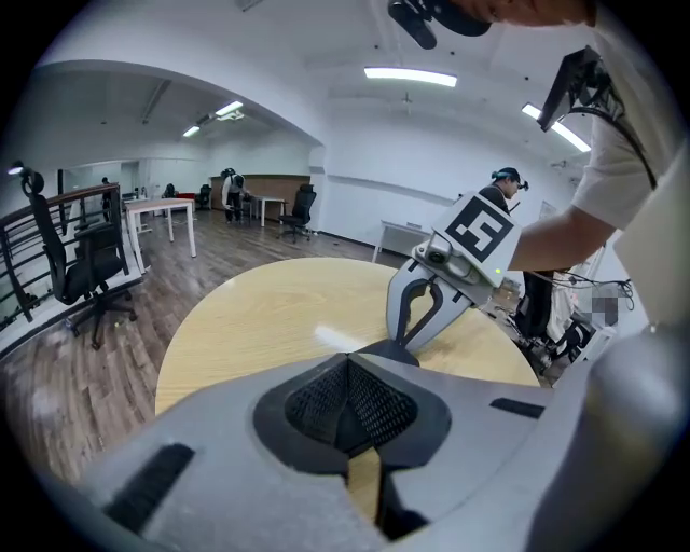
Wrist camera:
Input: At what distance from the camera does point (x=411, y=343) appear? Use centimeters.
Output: The camera is 17.3 cm from point (x=411, y=343).
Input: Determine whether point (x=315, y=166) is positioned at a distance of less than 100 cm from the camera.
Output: No.
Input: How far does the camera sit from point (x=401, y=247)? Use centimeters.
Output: Depth: 356.6 cm.
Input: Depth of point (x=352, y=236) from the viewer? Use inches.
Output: That's 153.9 in.
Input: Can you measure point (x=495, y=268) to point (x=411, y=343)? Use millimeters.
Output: Approximately 119 mm.
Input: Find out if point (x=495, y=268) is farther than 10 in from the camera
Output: No.
